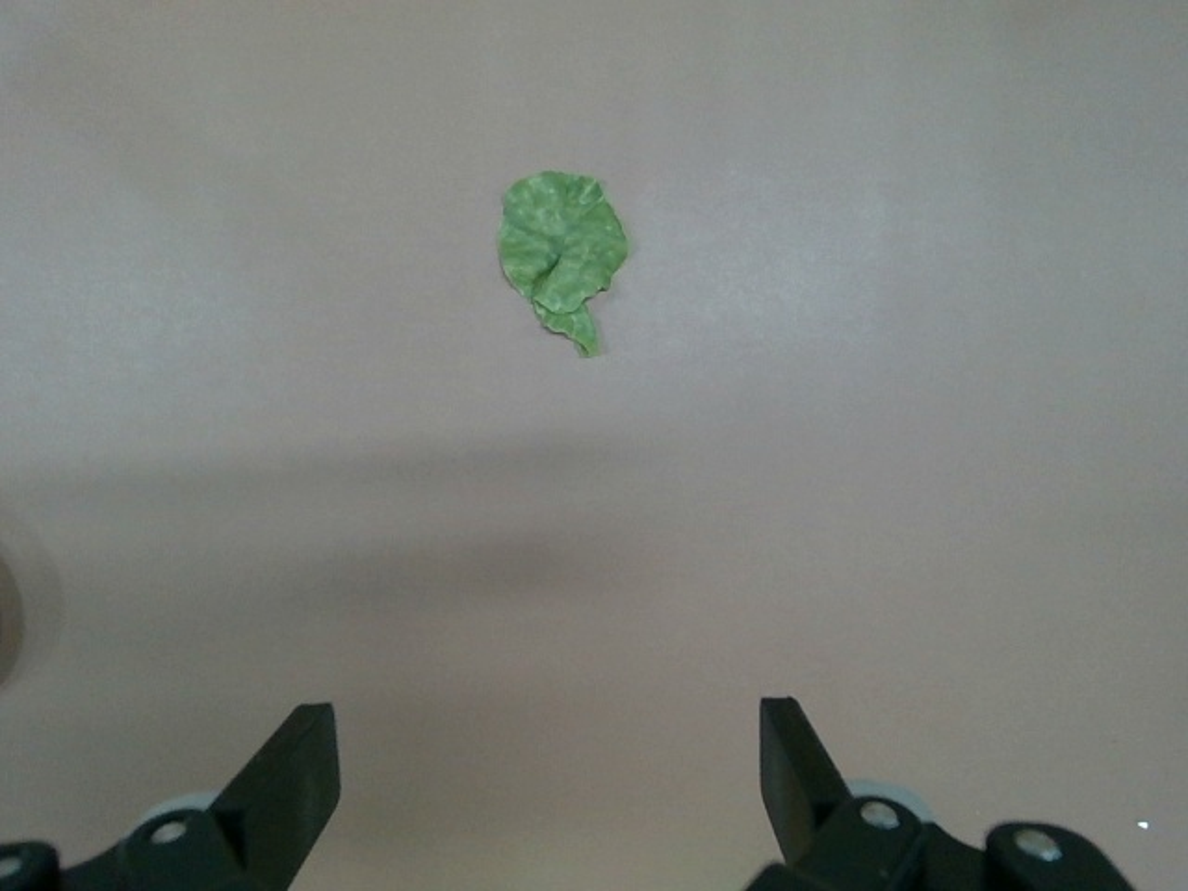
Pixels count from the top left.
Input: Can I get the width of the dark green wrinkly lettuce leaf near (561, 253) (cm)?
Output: 9.8cm
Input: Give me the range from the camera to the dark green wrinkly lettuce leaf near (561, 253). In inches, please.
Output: 22.8in
